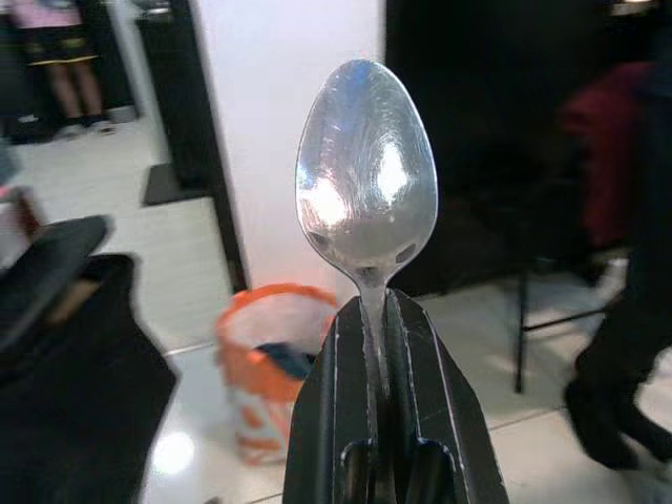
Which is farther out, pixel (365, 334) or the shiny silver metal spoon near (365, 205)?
the shiny silver metal spoon near (365, 205)
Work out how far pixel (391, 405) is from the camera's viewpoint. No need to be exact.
~8 cm
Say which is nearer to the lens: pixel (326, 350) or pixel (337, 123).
pixel (326, 350)
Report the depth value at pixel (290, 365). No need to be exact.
~82 cm
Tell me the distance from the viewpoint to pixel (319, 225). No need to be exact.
~12 cm
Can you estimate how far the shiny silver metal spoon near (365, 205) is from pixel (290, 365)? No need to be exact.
~75 cm
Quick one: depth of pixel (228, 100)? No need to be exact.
~75 cm
